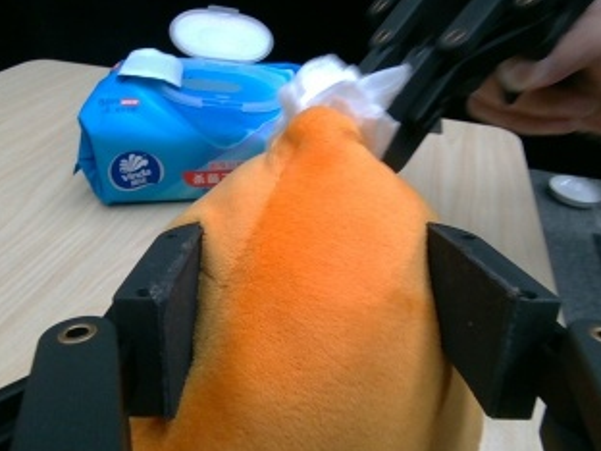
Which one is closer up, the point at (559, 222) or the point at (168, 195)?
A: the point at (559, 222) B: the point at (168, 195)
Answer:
B
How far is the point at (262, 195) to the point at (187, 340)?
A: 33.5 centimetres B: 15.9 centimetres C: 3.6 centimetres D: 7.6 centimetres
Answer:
C
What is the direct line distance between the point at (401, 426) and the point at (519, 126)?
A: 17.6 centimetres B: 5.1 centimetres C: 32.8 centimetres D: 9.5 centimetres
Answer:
A
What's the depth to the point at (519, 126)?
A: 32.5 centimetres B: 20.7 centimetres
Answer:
B
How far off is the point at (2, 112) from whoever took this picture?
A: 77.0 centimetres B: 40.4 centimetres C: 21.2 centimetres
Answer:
B
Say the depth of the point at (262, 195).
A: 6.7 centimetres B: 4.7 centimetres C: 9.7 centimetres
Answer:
C
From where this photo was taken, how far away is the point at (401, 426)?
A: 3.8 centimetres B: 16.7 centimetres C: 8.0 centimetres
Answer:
C
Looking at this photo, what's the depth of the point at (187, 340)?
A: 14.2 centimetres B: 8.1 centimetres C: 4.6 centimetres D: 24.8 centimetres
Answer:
B
